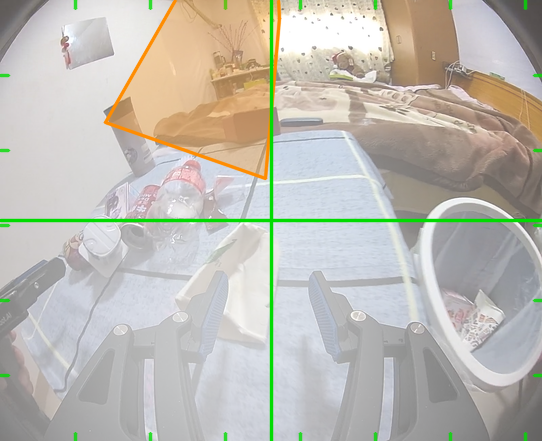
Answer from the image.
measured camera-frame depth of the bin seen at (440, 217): 17.5 centimeters
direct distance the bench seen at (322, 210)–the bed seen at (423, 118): 76.9 centimeters
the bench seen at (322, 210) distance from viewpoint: 22.1 centimeters
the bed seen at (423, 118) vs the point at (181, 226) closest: The point at (181, 226)
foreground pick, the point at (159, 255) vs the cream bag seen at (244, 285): The cream bag seen at (244, 285)
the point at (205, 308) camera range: 8.3 centimeters
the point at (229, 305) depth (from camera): 14.1 centimeters
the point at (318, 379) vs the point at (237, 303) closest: The point at (318, 379)
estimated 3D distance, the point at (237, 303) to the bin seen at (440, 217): 23.1 centimeters
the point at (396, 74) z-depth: 152.1 centimeters
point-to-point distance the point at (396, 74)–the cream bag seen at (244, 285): 266.0 centimeters
